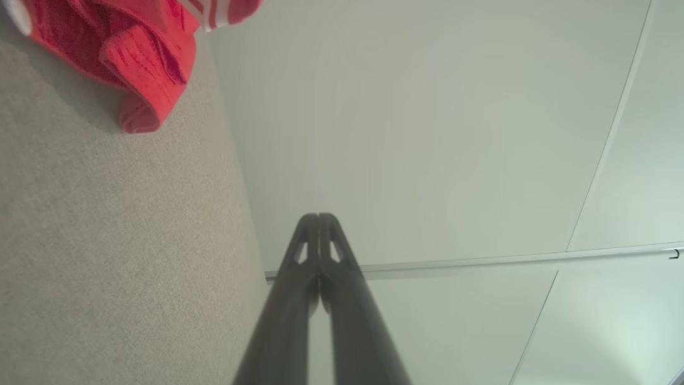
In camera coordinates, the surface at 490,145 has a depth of 79.9cm.
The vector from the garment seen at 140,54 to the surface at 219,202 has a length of 22.1cm.
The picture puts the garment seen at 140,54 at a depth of 14.7cm.
